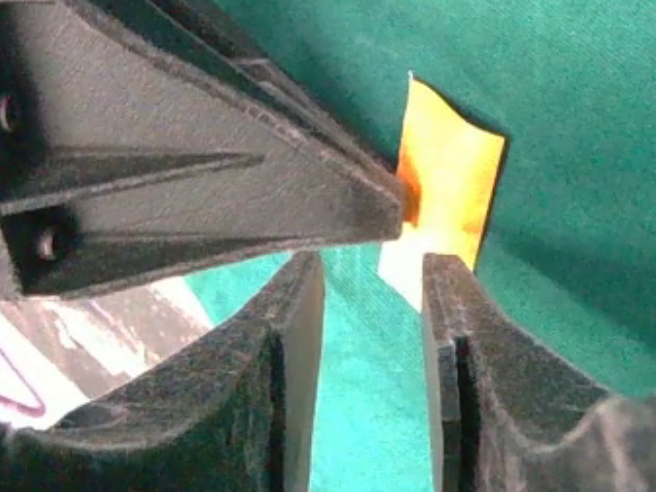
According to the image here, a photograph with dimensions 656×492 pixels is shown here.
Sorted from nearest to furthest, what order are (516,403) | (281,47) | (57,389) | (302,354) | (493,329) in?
(516,403) → (493,329) → (302,354) → (281,47) → (57,389)

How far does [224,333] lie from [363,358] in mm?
109

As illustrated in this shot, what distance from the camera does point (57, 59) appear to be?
0.443 feet

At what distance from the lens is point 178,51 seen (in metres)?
0.13

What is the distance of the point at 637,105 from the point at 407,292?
0.08 metres

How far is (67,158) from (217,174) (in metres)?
0.03

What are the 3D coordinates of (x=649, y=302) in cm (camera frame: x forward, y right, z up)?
(13.2, 5.7, -1.0)

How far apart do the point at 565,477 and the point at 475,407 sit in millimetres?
31

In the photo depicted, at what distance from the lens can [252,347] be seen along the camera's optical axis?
0.317 feet

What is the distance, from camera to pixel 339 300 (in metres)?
0.20

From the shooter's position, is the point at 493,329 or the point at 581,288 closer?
the point at 493,329

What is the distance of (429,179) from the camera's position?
6.23 inches

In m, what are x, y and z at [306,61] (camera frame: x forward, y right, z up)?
(0.172, -0.005, 0.042)

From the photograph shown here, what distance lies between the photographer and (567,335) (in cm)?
15.0

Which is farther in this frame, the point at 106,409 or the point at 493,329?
the point at 493,329

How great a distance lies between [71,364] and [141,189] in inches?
12.11

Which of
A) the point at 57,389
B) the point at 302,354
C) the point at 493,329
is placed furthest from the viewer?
the point at 57,389

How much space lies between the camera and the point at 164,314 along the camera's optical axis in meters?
0.31

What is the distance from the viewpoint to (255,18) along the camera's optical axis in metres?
0.18

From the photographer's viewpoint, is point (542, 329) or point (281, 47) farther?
point (281, 47)

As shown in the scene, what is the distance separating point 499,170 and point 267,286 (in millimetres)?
51

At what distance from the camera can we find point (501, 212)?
14.9cm

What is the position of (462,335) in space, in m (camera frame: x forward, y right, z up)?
(0.099, 0.017, -0.011)
